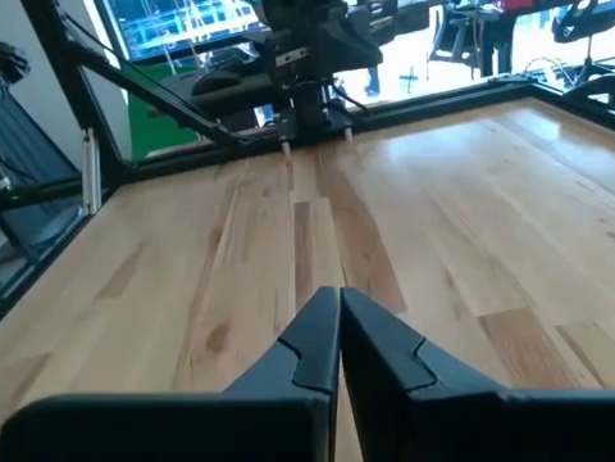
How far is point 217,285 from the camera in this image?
0.402 metres

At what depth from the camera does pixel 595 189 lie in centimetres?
40.4

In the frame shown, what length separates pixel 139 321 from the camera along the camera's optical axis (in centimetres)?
37.8

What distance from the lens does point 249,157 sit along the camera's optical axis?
2.364ft

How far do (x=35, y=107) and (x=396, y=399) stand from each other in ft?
12.321

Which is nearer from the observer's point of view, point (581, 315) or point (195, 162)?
point (581, 315)

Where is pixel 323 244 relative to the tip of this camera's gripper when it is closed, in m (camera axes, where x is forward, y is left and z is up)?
(0.316, -0.006, 0.005)

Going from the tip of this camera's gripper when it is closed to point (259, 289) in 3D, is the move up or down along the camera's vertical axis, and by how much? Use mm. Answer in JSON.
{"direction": "down", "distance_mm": 35}

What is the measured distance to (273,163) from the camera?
0.664 meters

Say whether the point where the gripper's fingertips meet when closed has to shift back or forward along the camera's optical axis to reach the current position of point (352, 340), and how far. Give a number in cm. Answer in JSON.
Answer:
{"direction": "back", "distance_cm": 2.4}

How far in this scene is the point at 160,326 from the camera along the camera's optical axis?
0.366m

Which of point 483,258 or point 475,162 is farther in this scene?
point 475,162

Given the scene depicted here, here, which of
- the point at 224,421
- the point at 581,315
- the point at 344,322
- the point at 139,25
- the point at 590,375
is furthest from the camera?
the point at 139,25

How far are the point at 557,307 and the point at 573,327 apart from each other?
0.020 meters

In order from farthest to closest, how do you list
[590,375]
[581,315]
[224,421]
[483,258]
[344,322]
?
[483,258] → [581,315] → [590,375] → [344,322] → [224,421]

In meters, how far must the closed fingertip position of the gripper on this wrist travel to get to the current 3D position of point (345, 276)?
0.264

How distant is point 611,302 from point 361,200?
0.266 metres

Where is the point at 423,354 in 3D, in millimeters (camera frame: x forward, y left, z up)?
(68, -19, -20)

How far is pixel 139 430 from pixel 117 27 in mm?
3982

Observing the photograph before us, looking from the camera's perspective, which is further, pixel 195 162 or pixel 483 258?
pixel 195 162

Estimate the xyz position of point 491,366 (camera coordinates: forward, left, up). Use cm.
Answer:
(26.0, -11.5, -8.5)

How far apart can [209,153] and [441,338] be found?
550 mm

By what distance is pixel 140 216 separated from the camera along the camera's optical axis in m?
0.593

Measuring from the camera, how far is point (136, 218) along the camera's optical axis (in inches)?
23.08

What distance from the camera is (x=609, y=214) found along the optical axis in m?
0.365

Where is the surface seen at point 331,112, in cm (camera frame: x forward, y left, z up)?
(73.1, -4.2, 20.9)

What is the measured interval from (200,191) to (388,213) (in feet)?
1.004
